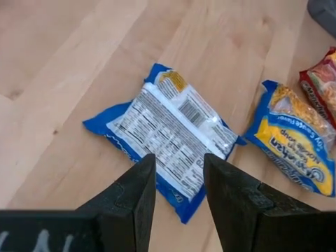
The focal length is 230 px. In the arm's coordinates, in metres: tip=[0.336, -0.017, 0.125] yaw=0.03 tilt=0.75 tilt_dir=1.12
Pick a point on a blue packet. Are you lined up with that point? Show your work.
Blue packet: at (169, 137)
Where the gripper would land if it went straight down: (121, 183)
Gap right in the picture ~ 0.038 m
Gap up in the picture ~ 0.042 m
Picture right, in the arm's axes = (cos(yaw), sin(yaw)) = (cos(0.03), sin(0.03)) = (1.000, 0.030)
Picture up, in the arm's axes = (-sin(yaw), cos(yaw)) = (-0.030, 1.000)
Move = gap right * picture right + gap up * picture up = 0.038 * (1.000, 0.030) + 0.042 * (-0.030, 1.000) = (0.037, 0.043) m
Goal = tip + move = (0.336, -0.017) + (0.037, 0.043) = (0.373, 0.026) m
Distance to move = sqrt(0.037**2 + 0.043**2) = 0.057 m
Lined up (within 0.02 m)? 0.057 >= 0.02, so no
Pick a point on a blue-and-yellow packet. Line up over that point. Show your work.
Blue-and-yellow packet: at (295, 140)
Where the gripper would land if it went straight down: (121, 183)
Gap right in the picture ~ 0.207 m
Gap up in the picture ~ 0.052 m
Picture right, in the arm's axes = (cos(yaw), sin(yaw)) = (cos(0.03), sin(0.03)) = (1.000, 0.030)
Picture up, in the arm's axes = (-sin(yaw), cos(yaw)) = (-0.030, 1.000)
Move = gap right * picture right + gap up * picture up = 0.207 * (1.000, 0.030) + 0.052 * (-0.030, 1.000) = (0.205, 0.058) m
Goal = tip + move = (0.336, -0.017) + (0.205, 0.058) = (0.541, 0.041) m
Distance to move = sqrt(0.205**2 + 0.058**2) = 0.213 m
Already lined up (within 0.02 m)? 0.213 >= 0.02, so no
